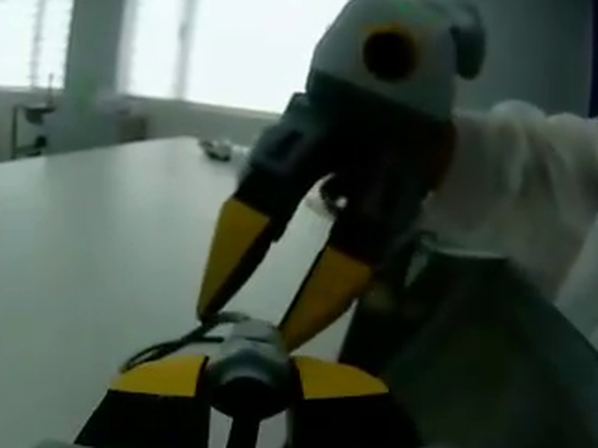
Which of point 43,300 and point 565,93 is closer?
point 43,300

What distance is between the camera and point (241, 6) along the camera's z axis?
226.9 cm

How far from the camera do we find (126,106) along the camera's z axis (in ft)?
8.628

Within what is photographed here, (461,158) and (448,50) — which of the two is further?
(461,158)

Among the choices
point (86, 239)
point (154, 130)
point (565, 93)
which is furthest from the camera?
point (154, 130)

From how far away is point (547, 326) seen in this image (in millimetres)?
177

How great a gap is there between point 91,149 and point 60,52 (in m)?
1.944

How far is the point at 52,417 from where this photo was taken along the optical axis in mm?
285

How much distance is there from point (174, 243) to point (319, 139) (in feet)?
2.025

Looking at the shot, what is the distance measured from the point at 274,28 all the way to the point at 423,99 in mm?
2407

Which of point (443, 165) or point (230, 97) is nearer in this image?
point (443, 165)

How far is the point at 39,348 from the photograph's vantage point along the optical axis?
367mm

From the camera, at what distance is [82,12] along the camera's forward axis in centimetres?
247.0

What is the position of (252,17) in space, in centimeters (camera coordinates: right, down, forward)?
(-27.5, -134.1, 227.7)

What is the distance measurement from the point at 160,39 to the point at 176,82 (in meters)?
0.363

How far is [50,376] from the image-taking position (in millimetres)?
334

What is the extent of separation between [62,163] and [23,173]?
0.585ft

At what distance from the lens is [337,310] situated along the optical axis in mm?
150

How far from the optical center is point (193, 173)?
132.1cm

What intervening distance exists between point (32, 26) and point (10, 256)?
11.140ft

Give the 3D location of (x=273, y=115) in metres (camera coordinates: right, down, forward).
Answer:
(-0.159, -0.691, 2.422)

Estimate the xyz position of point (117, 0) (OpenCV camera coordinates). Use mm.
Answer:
(-1355, -1695, 2386)

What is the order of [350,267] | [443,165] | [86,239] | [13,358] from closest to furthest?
[350,267] < [443,165] < [13,358] < [86,239]
